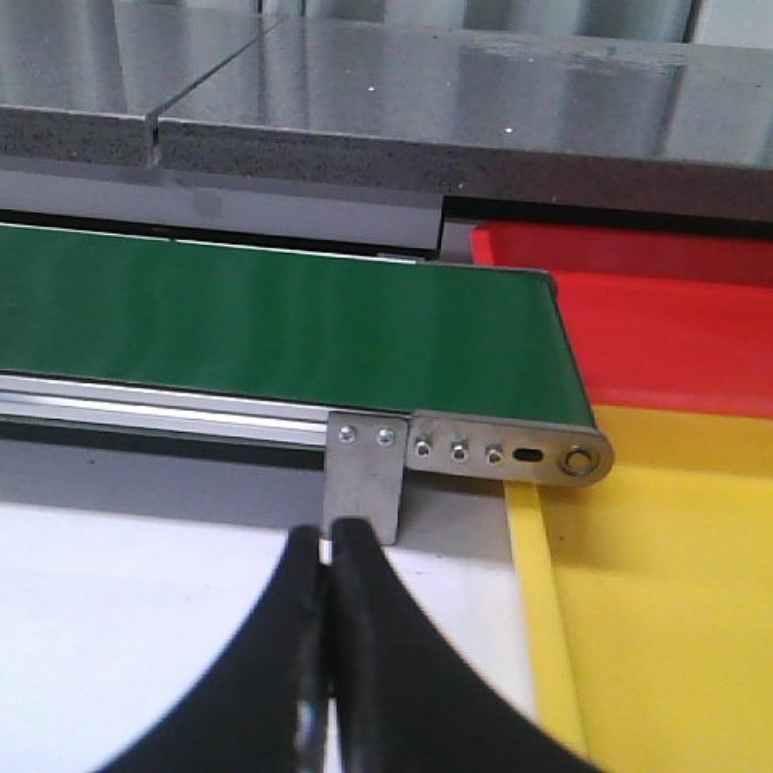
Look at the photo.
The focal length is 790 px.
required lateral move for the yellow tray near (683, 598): right
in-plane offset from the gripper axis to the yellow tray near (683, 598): right 15 centimeters, down 14 centimeters
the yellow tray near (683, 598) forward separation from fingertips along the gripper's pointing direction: 18 centimeters
